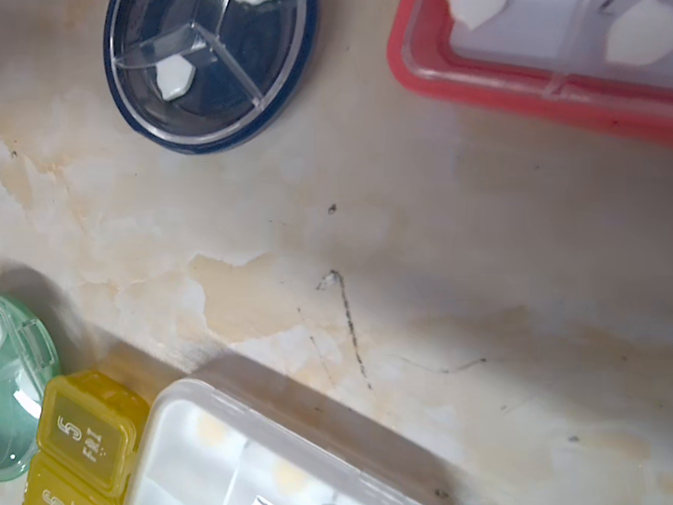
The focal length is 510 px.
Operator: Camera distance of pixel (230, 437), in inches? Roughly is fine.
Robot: 6 in
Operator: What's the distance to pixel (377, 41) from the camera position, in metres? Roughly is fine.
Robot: 0.17 m
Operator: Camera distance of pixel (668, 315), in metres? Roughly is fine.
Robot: 0.16 m
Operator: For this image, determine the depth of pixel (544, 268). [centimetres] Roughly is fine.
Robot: 16 cm
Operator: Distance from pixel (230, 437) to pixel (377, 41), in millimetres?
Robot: 124 mm
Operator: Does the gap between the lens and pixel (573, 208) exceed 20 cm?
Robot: no
